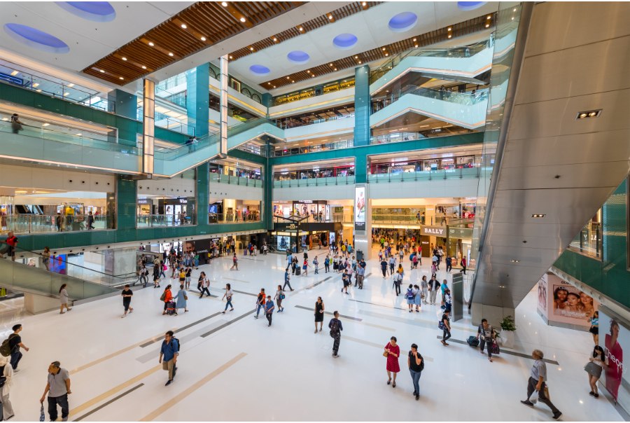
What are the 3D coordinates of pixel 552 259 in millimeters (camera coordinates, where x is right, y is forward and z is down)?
(5554, 6281, 1121)

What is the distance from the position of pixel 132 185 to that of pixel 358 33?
18.5m

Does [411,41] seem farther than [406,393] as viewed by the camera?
Yes

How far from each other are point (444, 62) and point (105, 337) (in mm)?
22429

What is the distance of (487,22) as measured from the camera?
60.9ft

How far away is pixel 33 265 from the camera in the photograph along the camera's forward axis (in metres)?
11.8

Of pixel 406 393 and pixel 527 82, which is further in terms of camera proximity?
pixel 406 393

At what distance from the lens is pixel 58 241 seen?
13.1m

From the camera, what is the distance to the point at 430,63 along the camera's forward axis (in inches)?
724

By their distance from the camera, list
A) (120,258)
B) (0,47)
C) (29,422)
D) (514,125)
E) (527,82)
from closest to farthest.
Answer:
1. (527,82)
2. (514,125)
3. (29,422)
4. (0,47)
5. (120,258)

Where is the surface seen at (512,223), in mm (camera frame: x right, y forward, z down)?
(3814, 5184, 236)

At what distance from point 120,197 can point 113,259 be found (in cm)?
359

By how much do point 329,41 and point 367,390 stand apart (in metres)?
22.4

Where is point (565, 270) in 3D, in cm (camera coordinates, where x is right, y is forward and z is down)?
(846, 909, 200)

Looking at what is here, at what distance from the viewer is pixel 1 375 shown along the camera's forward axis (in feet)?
15.2

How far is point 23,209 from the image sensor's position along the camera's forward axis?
43.8 ft

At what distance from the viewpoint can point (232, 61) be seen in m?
22.9

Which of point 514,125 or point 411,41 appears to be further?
point 411,41

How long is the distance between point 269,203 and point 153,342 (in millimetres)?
20001

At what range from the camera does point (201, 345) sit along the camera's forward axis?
7457mm

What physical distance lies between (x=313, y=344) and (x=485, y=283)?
5.60 meters

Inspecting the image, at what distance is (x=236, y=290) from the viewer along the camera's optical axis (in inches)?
506

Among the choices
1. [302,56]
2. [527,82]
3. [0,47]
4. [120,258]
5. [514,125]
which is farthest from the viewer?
[302,56]
